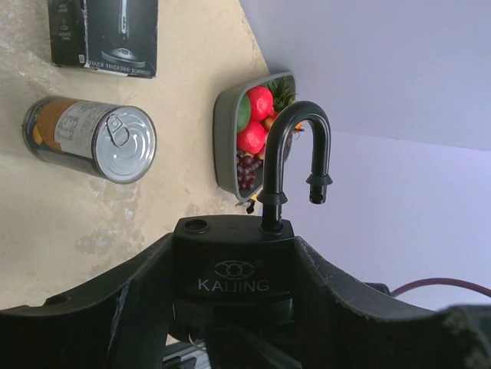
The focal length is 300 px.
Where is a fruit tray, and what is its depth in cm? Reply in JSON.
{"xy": [242, 115], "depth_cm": 58.5}
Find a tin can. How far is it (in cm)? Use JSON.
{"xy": [103, 140], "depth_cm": 25.9}
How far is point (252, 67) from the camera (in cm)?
70.0
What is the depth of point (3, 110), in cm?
27.6
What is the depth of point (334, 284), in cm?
8.2
